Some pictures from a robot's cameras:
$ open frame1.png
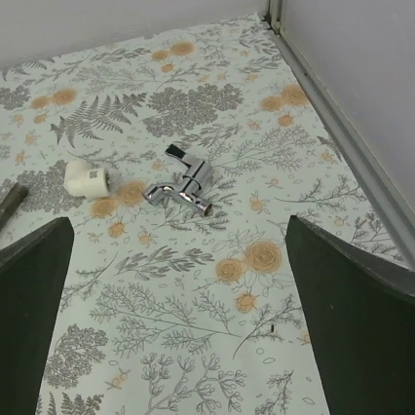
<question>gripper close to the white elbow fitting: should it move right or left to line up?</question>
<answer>Left.</answer>
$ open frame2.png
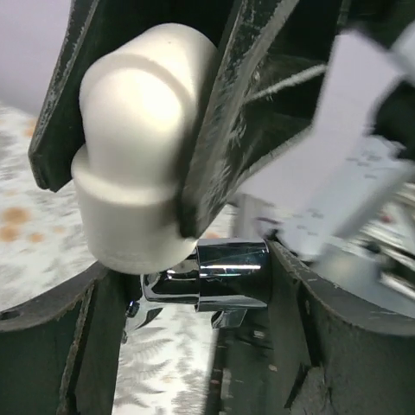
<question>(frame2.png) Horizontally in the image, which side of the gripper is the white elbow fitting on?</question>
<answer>Left.</answer>
